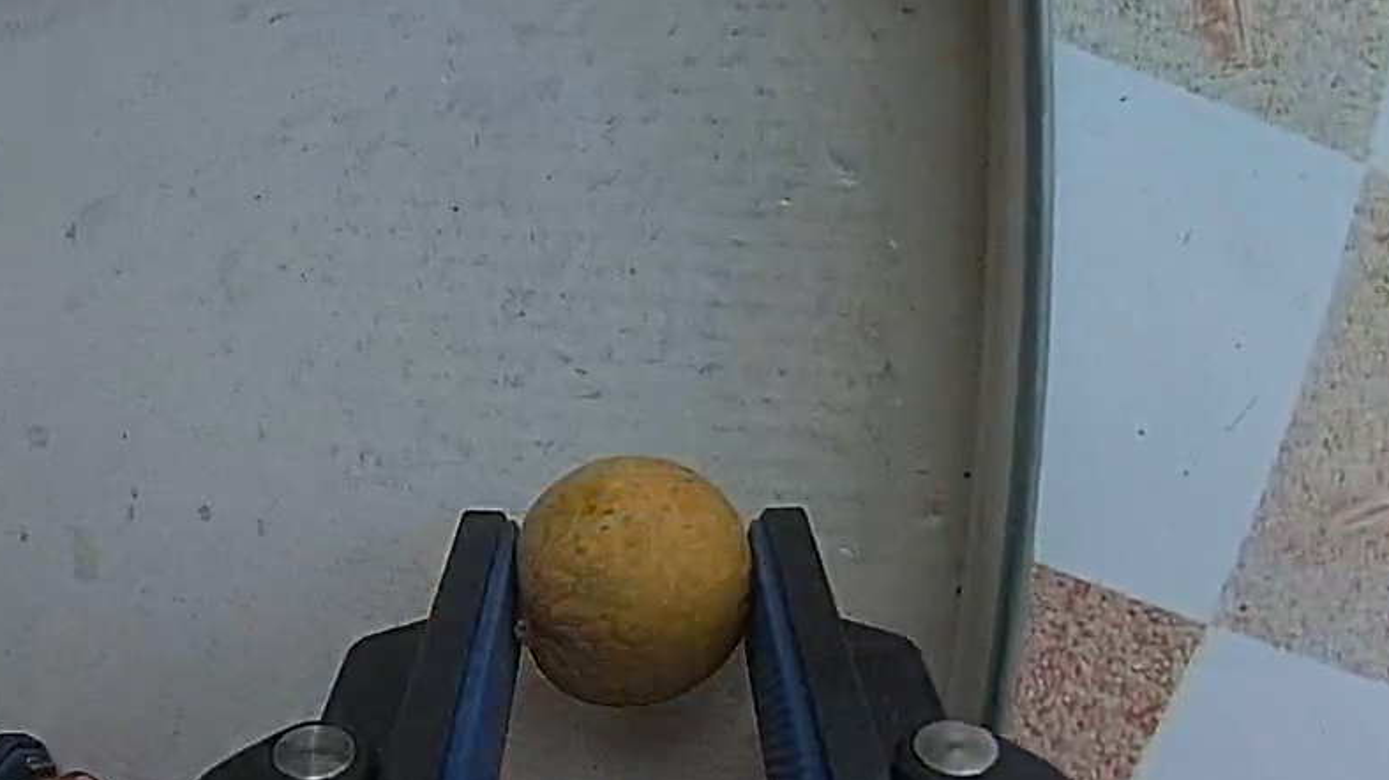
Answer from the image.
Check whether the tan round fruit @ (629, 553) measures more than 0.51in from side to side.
Yes.
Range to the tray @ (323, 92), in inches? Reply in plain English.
The tray @ (323, 92) sits 5.9in from the camera.
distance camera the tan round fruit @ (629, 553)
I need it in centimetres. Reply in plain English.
The depth of the tan round fruit @ (629, 553) is 10.6cm.
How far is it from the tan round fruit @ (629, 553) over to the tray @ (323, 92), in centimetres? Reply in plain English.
distance from the tan round fruit @ (629, 553) to the tray @ (323, 92) is roughly 8.2cm
